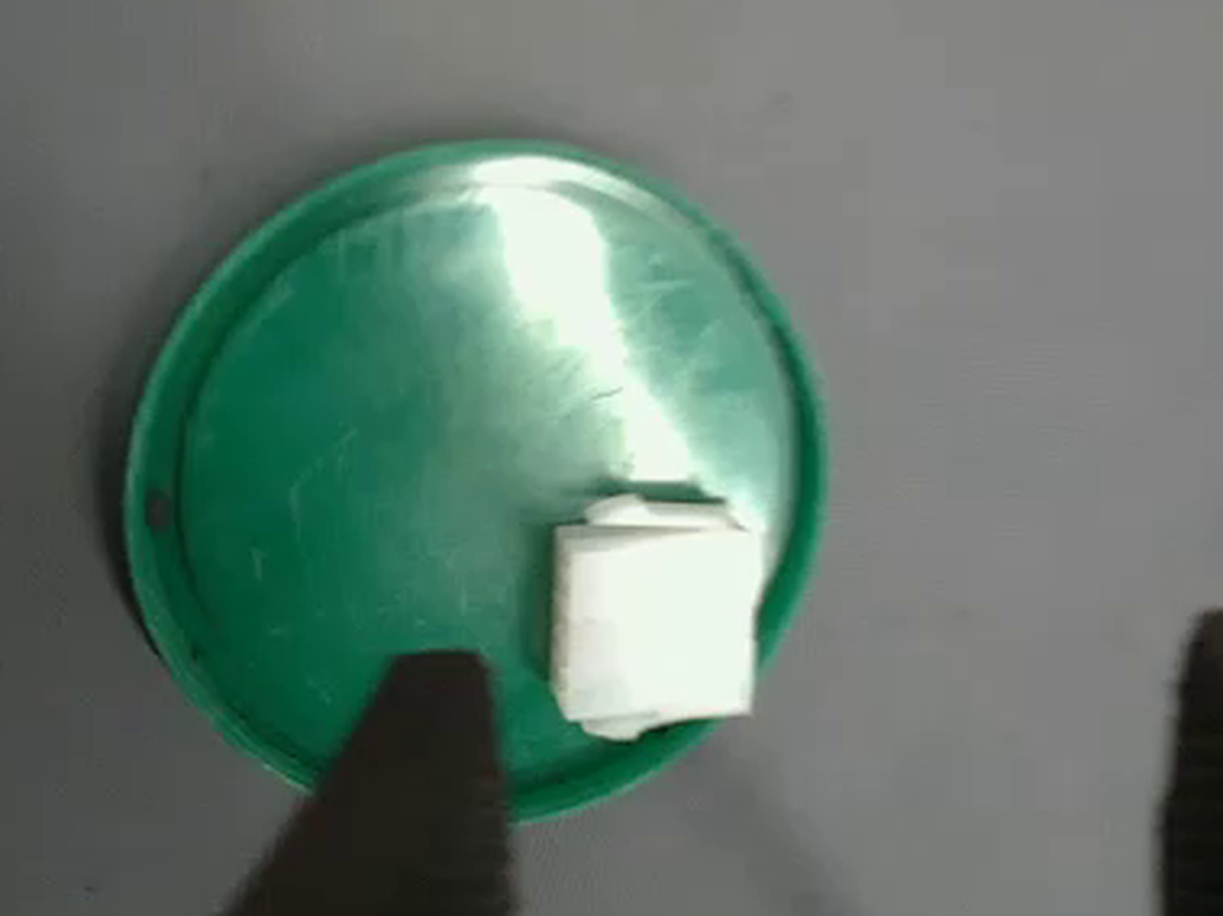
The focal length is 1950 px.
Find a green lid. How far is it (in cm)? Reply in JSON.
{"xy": [469, 340], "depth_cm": 24.4}
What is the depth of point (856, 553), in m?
0.267
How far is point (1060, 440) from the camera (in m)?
0.273
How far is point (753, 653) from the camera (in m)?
0.260
